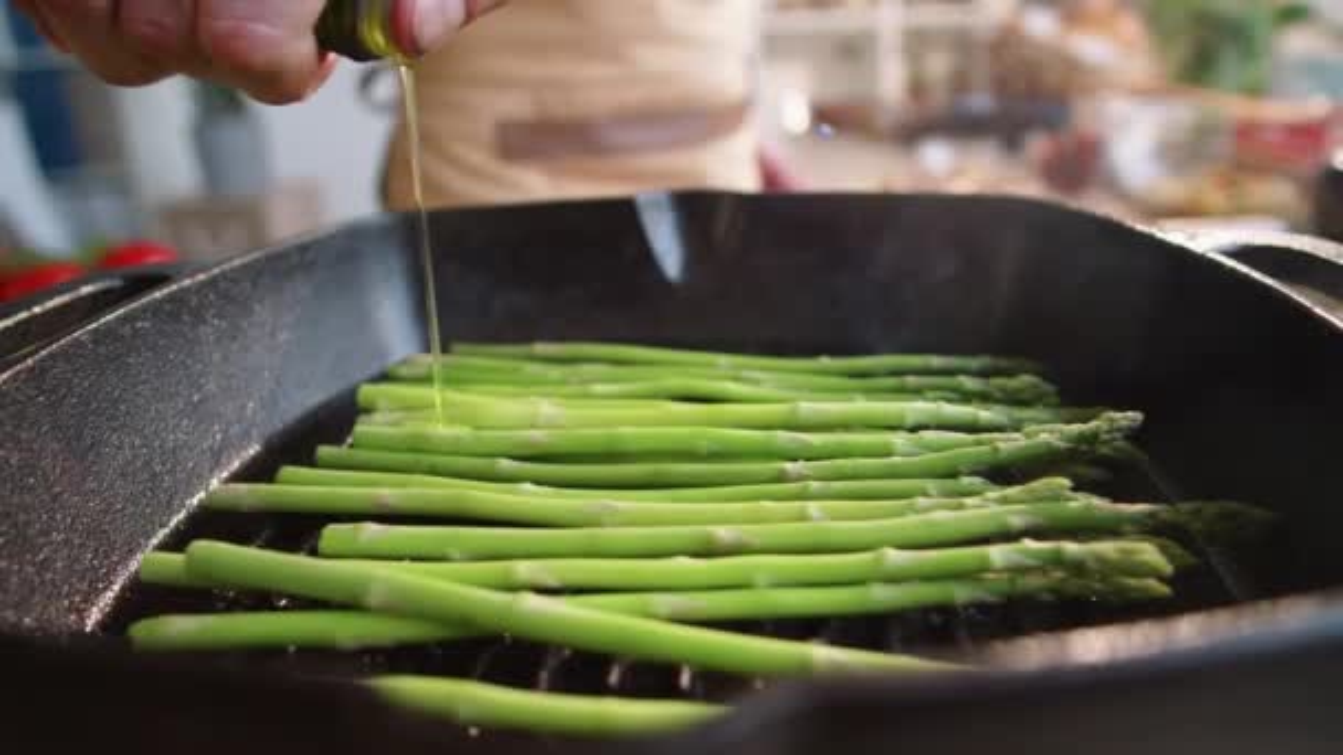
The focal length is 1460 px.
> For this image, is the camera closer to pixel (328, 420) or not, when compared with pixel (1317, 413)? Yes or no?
no
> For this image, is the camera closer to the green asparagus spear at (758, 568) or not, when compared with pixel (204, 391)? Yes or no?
yes
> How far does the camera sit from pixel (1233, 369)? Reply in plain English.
I'd say 12.0 inches.
